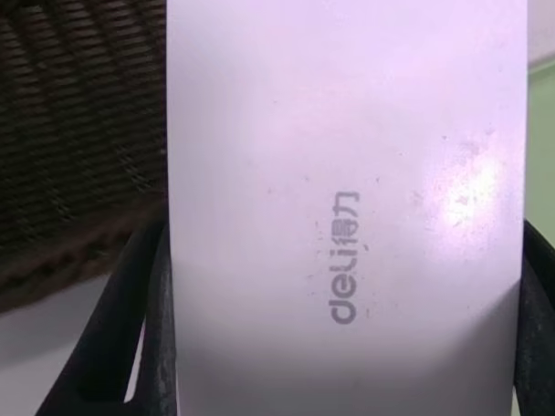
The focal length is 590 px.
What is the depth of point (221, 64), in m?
0.107
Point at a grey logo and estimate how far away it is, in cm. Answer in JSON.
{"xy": [342, 253], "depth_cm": 11.0}
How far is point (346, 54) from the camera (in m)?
0.105
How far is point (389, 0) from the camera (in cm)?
10.4
